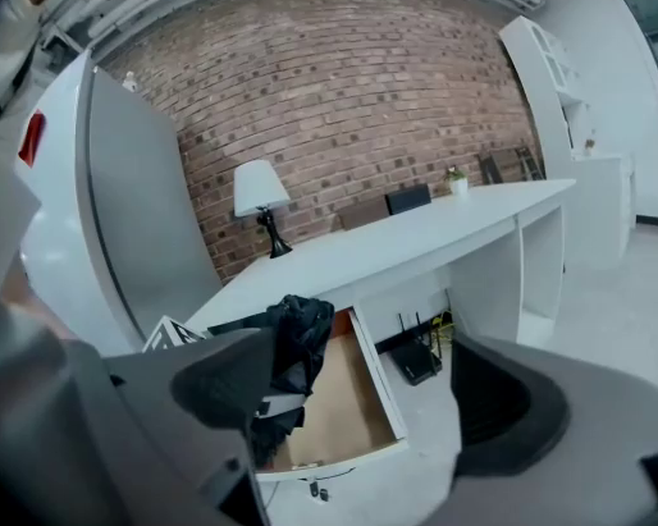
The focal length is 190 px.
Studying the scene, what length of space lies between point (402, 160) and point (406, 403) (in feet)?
3.547

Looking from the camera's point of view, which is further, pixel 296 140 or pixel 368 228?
pixel 296 140

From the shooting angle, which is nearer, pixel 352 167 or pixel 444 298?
pixel 352 167

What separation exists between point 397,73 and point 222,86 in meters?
0.888

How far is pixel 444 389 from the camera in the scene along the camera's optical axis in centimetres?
63.6

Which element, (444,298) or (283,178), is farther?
(444,298)

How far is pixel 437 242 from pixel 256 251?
76.5 cm

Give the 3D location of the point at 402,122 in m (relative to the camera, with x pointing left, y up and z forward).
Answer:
(-0.346, 0.689, 0.747)

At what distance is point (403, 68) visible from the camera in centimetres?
65.7

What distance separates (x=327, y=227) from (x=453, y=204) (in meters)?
0.542

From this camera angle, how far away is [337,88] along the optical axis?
68.9 centimetres

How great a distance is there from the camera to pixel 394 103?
0.717m

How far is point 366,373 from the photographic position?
0.421m

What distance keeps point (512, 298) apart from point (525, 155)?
111.6cm

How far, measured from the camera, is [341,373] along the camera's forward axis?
17.49 inches

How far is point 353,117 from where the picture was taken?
733 mm

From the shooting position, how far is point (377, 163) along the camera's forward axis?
31.50 inches

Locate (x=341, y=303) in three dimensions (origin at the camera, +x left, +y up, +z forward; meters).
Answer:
(-0.020, -0.072, 0.337)

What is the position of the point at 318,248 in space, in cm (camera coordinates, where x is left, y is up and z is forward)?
(3.6, 4.5, 63.1)

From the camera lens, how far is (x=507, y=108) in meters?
0.718

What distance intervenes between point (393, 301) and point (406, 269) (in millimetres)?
595
